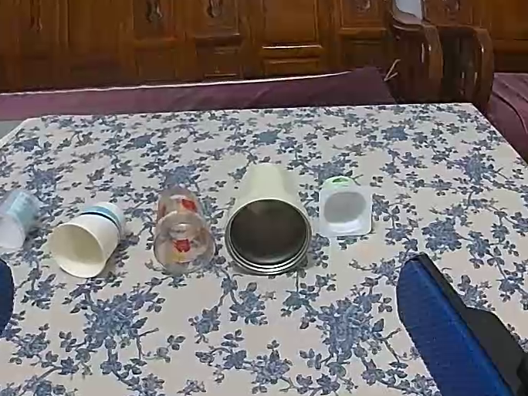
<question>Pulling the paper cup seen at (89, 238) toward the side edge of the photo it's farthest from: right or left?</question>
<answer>right</answer>
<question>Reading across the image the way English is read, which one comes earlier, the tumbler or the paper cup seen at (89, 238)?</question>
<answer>the paper cup</answer>
